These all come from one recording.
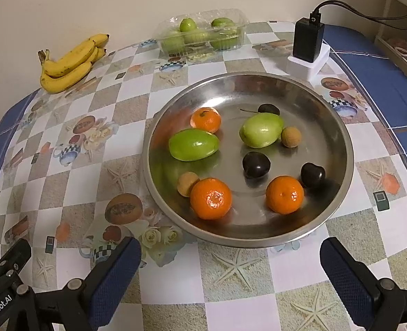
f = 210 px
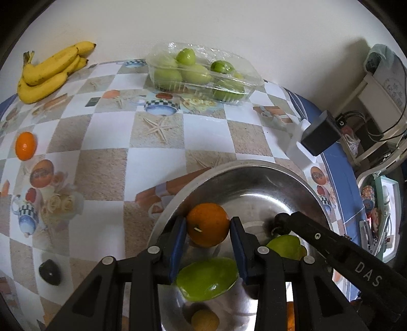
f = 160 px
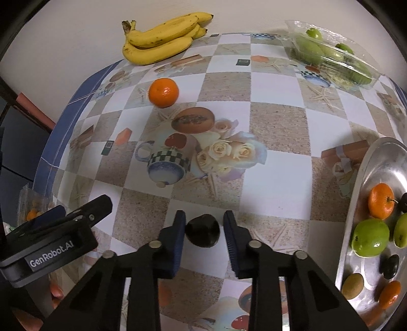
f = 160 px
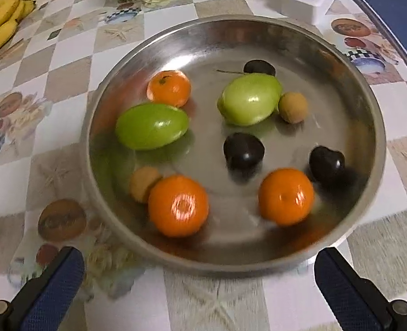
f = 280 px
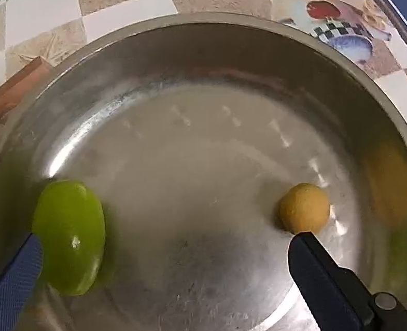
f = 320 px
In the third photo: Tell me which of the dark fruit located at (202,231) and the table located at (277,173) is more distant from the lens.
table
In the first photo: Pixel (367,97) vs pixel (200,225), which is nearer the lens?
pixel (200,225)
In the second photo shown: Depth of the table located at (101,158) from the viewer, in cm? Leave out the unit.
14.8
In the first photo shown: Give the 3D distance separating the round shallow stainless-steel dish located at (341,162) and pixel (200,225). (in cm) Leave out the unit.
16.2
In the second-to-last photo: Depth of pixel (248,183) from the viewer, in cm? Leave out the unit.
20.1
